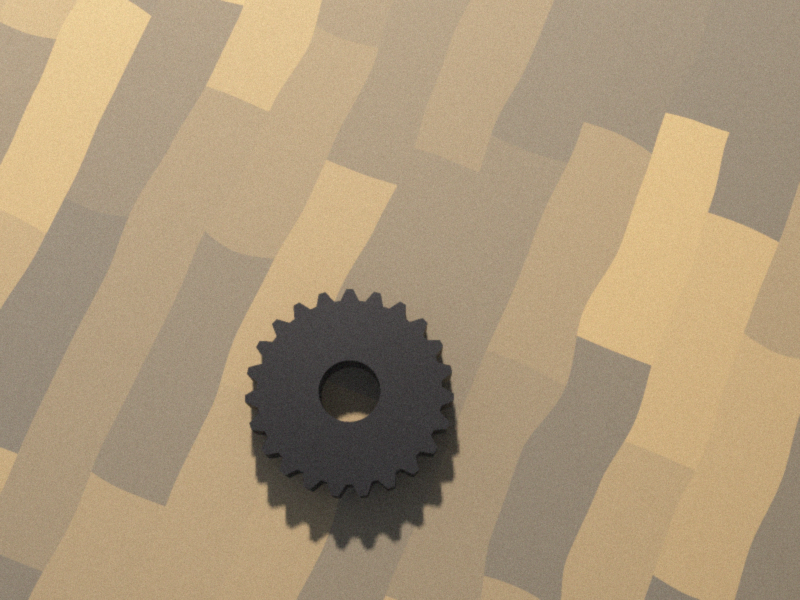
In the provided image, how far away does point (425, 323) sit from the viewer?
25.0 cm

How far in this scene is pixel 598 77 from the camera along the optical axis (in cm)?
27.3

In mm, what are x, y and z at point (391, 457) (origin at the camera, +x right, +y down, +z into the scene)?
(-2, 33, 244)

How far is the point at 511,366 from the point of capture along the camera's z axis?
10.15 inches

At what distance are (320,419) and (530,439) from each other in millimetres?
46

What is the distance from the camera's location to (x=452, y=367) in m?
0.258

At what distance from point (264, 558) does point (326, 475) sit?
2.4cm

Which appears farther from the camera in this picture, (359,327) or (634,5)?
(634,5)

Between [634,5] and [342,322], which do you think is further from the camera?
[634,5]

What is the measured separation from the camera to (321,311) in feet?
0.823

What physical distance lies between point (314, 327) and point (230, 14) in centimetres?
8.2

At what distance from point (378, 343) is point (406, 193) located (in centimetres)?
3.8

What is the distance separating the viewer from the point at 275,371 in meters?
0.248

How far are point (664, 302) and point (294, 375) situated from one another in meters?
0.084

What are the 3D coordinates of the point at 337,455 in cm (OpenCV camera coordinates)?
(-1.3, 3.3, 24.4)

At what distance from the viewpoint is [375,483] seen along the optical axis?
0.251m

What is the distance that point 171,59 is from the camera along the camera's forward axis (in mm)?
274

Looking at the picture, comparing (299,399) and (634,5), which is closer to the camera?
(299,399)

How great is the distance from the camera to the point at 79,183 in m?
0.267

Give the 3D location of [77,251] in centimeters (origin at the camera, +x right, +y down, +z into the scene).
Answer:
(-7.3, -1.1, 26.4)
